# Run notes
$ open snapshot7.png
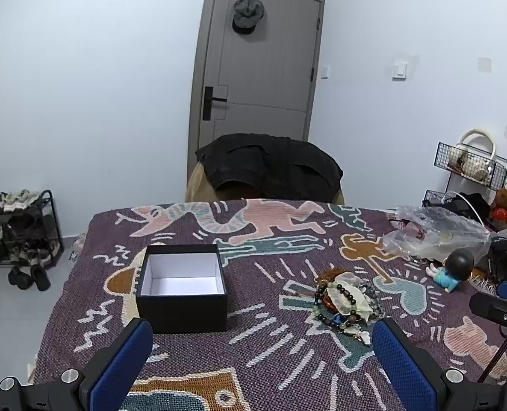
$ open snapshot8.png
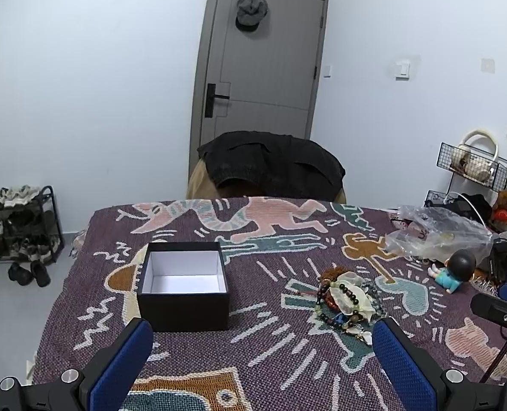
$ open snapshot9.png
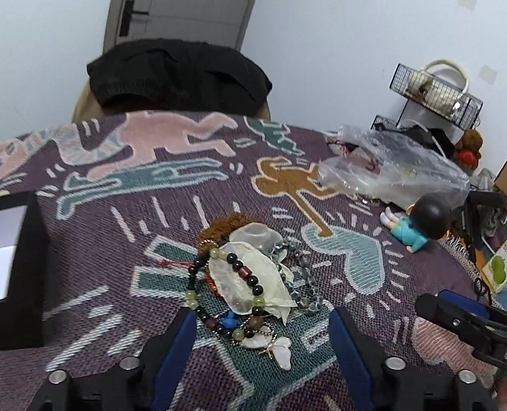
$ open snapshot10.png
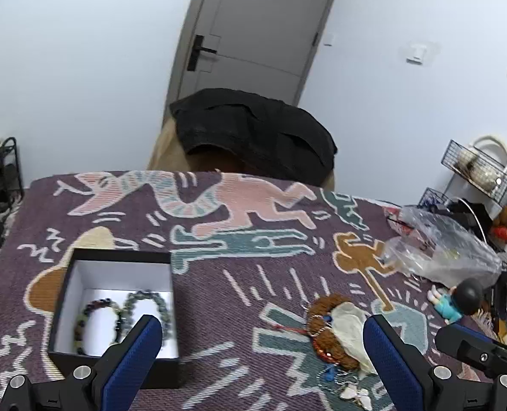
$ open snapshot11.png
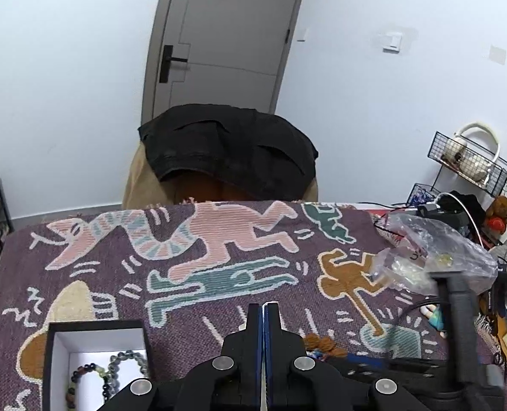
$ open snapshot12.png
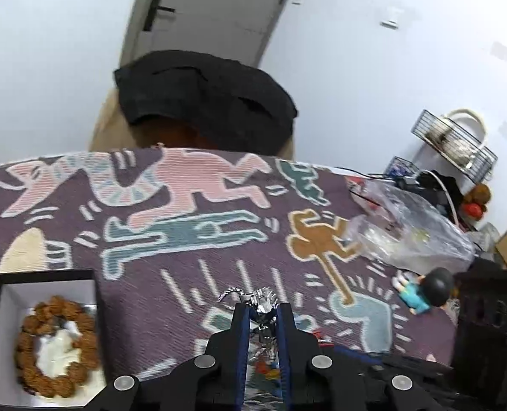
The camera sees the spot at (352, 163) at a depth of 1.08 m.
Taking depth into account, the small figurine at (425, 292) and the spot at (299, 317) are 0.22 m apart.
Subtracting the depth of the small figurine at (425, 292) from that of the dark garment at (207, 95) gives 0.27 m.
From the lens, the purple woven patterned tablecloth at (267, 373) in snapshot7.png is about 0.24 m away.
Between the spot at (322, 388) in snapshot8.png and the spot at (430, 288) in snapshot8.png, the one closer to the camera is the spot at (322, 388) in snapshot8.png.
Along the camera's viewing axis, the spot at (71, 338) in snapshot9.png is 0.14 m out.
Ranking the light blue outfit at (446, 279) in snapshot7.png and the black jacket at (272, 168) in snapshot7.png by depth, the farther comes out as the black jacket.
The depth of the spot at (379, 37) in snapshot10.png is 1.08 m.
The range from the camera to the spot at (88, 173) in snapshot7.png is 1.54 m.
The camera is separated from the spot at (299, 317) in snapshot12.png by 0.28 m.
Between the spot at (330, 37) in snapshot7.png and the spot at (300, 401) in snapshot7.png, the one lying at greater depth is the spot at (330, 37) in snapshot7.png.
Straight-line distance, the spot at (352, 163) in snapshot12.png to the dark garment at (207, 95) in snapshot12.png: 0.73 m.
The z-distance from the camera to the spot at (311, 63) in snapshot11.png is 1.38 m.
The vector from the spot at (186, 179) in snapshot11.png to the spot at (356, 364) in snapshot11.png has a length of 0.54 m.
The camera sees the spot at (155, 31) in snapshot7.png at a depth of 1.36 m.
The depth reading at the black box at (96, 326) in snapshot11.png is 0.20 m.
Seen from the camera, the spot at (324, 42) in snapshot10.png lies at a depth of 1.49 m.
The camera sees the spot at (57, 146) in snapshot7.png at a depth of 1.39 m.
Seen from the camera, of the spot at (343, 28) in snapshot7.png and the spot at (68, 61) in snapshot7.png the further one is the spot at (343, 28) in snapshot7.png.
